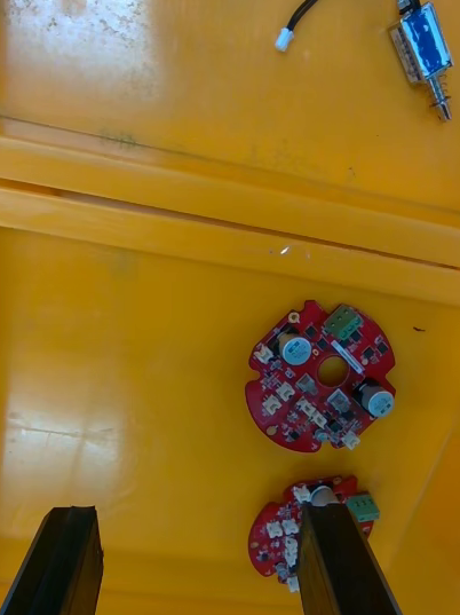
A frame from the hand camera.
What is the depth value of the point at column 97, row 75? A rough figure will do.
Depth: 21 cm.
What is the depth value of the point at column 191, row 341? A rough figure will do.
Depth: 26 cm.
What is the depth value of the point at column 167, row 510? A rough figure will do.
Depth: 30 cm.
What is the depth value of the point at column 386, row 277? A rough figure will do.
Depth: 19 cm.
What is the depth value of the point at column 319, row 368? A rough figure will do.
Depth: 27 cm.
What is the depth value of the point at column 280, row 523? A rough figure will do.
Depth: 29 cm.
